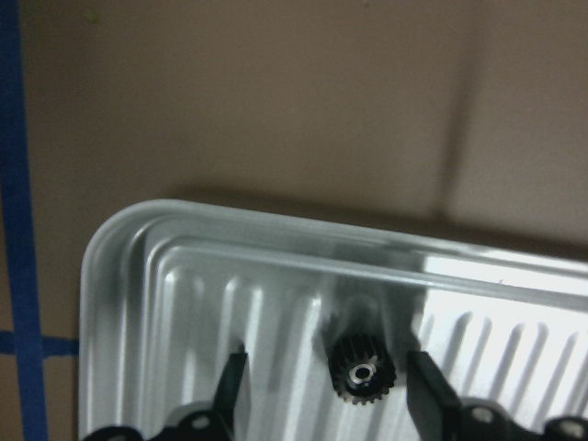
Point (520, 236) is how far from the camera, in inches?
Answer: About 5.5 in
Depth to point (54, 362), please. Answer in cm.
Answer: About 15.5 cm
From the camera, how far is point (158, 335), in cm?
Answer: About 14.9 cm
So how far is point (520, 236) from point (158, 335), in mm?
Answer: About 127 mm
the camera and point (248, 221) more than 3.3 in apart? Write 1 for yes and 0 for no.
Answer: 1
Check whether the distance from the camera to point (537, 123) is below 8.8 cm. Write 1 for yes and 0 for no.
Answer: 0
